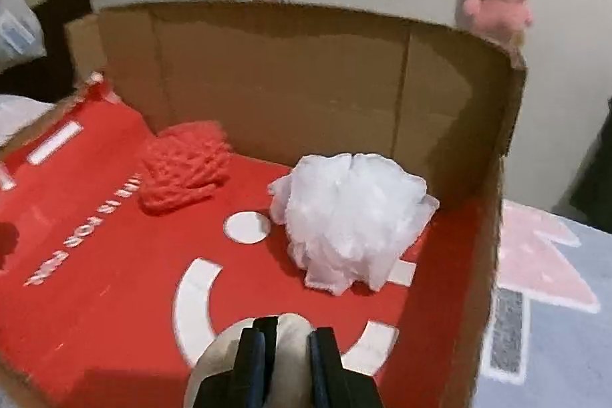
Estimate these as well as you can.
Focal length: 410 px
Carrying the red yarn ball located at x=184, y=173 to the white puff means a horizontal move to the right in the frame.
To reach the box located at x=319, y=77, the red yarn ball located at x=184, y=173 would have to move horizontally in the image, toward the right.
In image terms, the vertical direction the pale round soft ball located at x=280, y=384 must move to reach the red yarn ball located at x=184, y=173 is up.
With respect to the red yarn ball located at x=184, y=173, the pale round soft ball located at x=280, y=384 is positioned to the right in the frame.
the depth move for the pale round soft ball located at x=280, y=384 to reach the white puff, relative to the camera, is farther
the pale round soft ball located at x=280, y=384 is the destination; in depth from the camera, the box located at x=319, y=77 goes closer
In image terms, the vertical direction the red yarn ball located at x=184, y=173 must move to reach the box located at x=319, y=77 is up.
